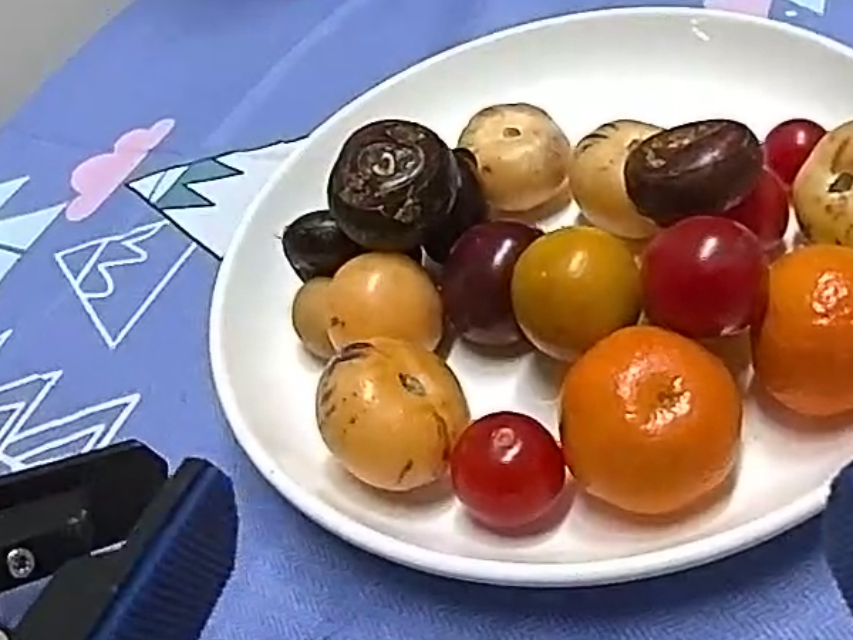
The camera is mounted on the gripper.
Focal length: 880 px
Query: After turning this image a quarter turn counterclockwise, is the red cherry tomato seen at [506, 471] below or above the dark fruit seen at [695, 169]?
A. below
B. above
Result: A. below
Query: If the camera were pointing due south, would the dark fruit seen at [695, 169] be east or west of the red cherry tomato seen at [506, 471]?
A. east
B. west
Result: B. west
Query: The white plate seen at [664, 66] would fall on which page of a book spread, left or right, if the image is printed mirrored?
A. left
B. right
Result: A. left
